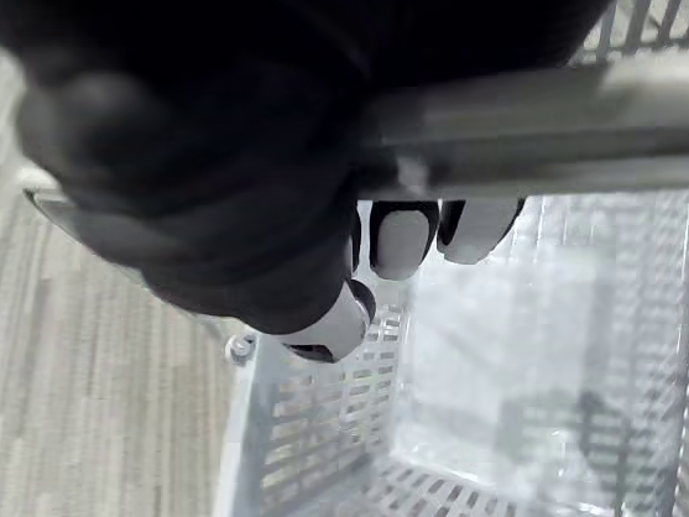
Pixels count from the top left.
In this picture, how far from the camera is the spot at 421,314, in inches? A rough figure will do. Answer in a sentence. The spot at 421,314 is at a depth of 15 inches.
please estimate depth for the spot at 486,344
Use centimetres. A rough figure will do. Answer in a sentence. The spot at 486,344 is at a depth of 35 centimetres.
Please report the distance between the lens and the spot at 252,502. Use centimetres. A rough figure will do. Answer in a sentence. Seen from the camera, the spot at 252,502 lies at a depth of 22 centimetres.
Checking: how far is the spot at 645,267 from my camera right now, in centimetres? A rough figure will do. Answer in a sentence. The distance from the camera to the spot at 645,267 is 31 centimetres.
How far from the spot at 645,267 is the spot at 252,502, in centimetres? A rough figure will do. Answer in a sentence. distance from the spot at 252,502 to the spot at 645,267 is roughly 35 centimetres
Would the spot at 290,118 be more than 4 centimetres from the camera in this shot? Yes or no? Yes.
